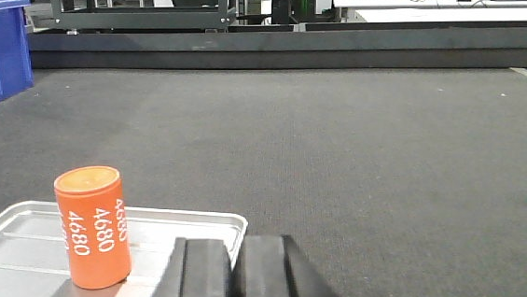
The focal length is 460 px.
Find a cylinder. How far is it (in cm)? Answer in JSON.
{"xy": [93, 227], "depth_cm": 32.3}
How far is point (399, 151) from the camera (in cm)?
56.0
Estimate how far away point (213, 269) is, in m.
0.097
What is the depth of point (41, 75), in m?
1.013
